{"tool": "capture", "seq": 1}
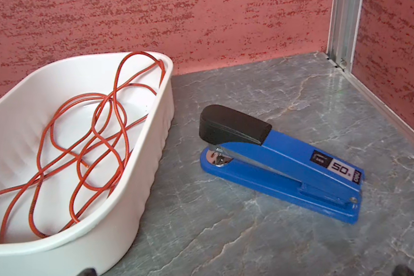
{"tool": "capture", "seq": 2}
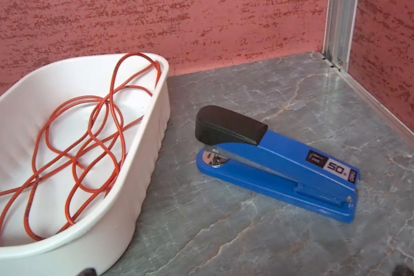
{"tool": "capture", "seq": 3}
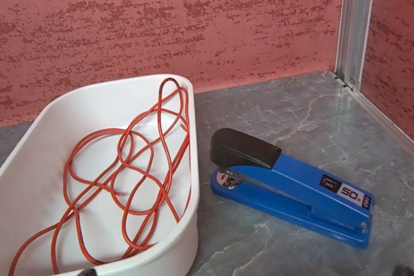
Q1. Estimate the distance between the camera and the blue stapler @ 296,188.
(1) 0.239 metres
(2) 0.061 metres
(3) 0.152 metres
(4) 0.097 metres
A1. (1) 0.239 metres

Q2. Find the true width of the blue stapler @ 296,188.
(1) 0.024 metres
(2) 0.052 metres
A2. (2) 0.052 metres

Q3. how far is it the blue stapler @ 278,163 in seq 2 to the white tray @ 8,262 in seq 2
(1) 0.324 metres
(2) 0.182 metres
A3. (2) 0.182 metres

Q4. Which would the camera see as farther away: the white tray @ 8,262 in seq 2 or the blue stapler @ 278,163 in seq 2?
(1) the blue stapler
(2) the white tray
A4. (1) the blue stapler

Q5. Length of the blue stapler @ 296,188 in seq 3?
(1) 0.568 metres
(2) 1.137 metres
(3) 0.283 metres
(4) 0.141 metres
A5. (4) 0.141 metres

